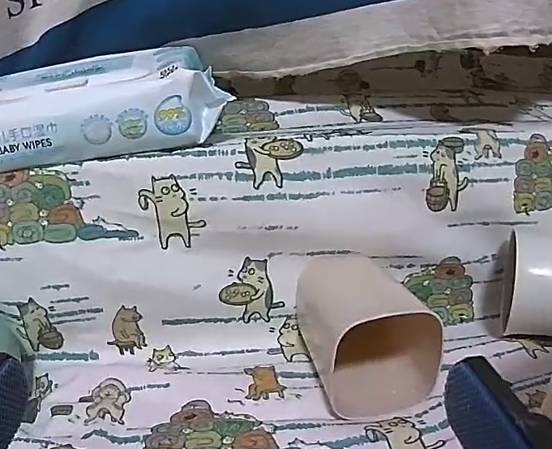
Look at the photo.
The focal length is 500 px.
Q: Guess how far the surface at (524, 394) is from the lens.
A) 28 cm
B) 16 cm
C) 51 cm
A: A
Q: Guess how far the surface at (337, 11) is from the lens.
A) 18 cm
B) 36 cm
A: B
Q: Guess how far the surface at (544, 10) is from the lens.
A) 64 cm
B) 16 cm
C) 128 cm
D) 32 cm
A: D
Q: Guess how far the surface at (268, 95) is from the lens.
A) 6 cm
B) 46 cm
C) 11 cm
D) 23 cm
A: B
